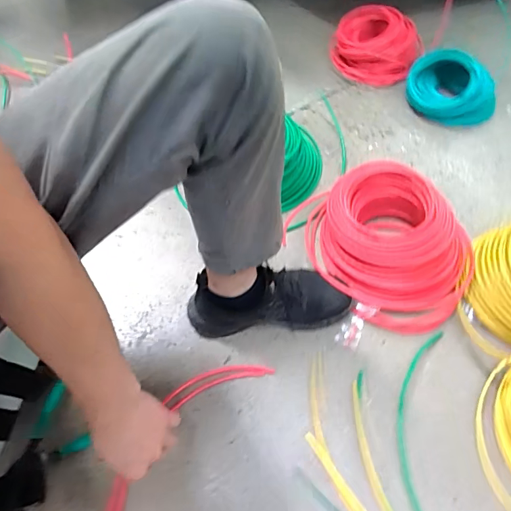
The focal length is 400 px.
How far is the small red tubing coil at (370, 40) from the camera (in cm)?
112.5
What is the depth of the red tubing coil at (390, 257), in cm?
73.6
